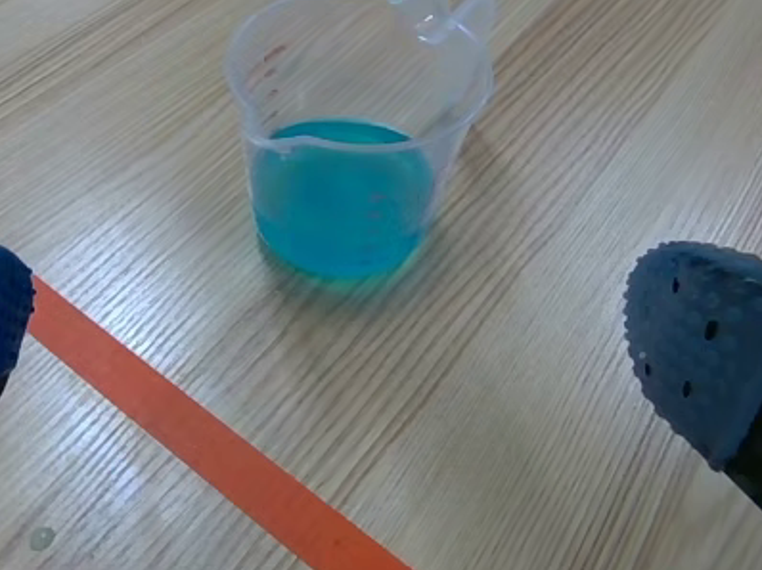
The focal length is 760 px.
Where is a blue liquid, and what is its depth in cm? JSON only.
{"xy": [337, 211], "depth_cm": 27.6}
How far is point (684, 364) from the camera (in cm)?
9.6
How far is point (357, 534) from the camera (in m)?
0.245
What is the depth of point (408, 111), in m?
0.329
